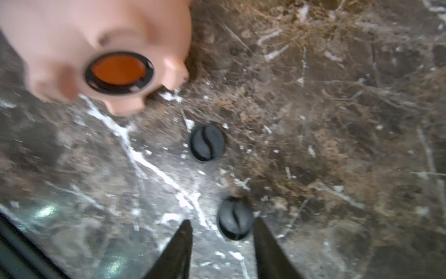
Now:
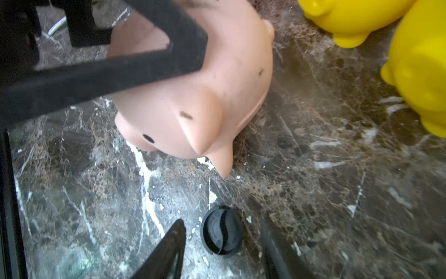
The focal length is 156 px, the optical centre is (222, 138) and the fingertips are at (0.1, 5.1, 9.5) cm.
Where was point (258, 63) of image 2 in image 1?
out of view
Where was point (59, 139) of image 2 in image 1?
[15, 143]
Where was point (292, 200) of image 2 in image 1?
[254, 95]
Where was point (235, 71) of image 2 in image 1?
out of view
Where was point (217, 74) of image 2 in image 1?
out of view
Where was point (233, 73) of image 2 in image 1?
out of view
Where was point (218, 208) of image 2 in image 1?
[197, 128]
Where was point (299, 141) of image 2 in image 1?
[247, 43]
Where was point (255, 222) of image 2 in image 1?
[230, 125]
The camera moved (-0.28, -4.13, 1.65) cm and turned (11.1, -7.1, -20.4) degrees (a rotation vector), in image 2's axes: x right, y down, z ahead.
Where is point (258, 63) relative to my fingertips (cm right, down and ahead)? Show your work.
In image 1: out of view, so can't triangulate
Depth ≈ 8.4 cm
Right of the camera ≈ 2.0 cm
Down from the camera ≈ -3.8 cm
Offset = (right, down, depth) - fingertips = (2.0, -3.8, 8.4) - (0.1, 5.1, 9.5) = (1.9, -8.9, -1.1) cm
Would the fingertips close on that exact spot? no
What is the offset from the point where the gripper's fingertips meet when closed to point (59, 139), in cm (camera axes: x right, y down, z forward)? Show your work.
In image 1: (15, 143)
Lens distortion: small
Without the rotation = (15, 143) rotated by (-11.1, 7.1, 20.4) degrees = (68, 111)
Shift in y = 111 - 139 = -28 px
Pixels from centre = 111 - 138 = -27 px
Depth = (focal length × move down - pixels from centre × move ahead) / shift = (156 × (-4.13) - (-27) × 1.65) / (-28) = (-644.28 - (-44.55)) / (-28) = -599.73 / (-28) = 21.4 cm
Right of the camera = (x - centre x) × depth / focal length = (59 - 222) × 21.4 / 156 = -22.4 cm
Down from the camera = (y - centre y) × depth / focal length = (139 - 138) × 21.4 / 156 = 0.1 cm
Offset = (right, down, depth) - fingertips = (-22.4, 0.1, 21.4) - (0.1, 5.1, 9.5) = (-22.5, -5.0, 11.9) cm
Would the fingertips close on that exact spot? no
